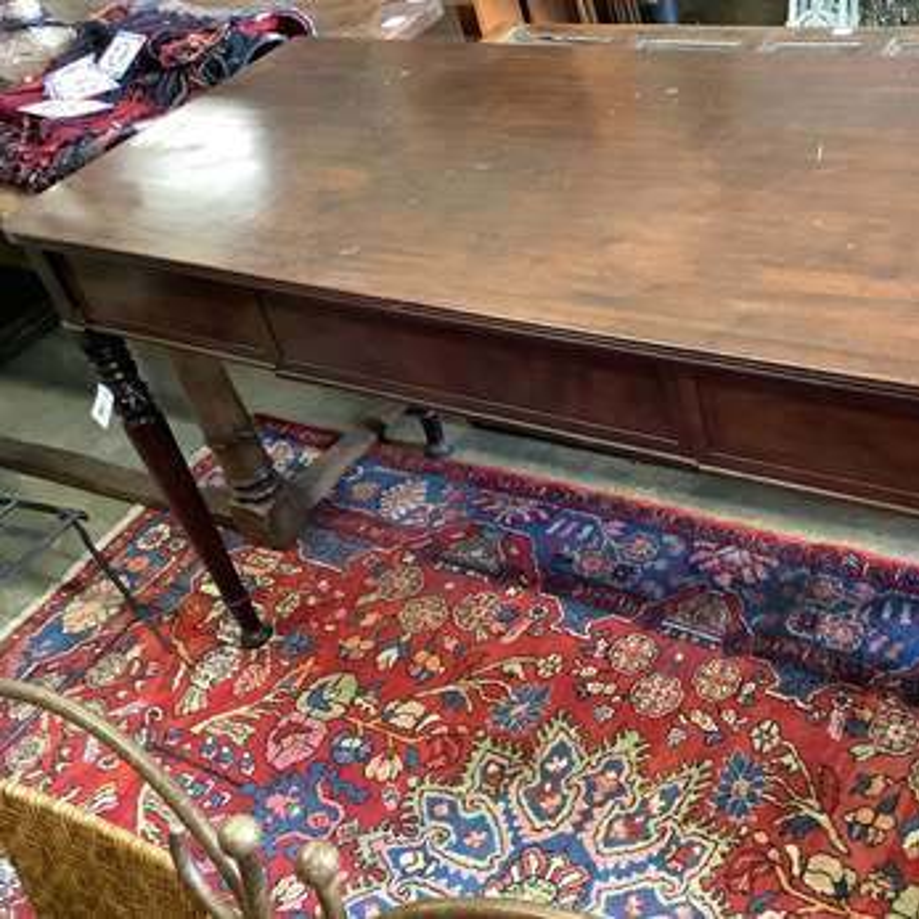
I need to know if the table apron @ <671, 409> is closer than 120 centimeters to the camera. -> Nope
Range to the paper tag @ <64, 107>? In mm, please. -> That's 3408 millimeters.
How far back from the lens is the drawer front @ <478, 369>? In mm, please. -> Maybe 2452 millimeters.
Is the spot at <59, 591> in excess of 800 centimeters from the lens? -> Nope
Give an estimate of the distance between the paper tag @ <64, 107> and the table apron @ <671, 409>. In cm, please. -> ~162 centimeters
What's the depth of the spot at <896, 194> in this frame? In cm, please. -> It's 238 centimeters away.
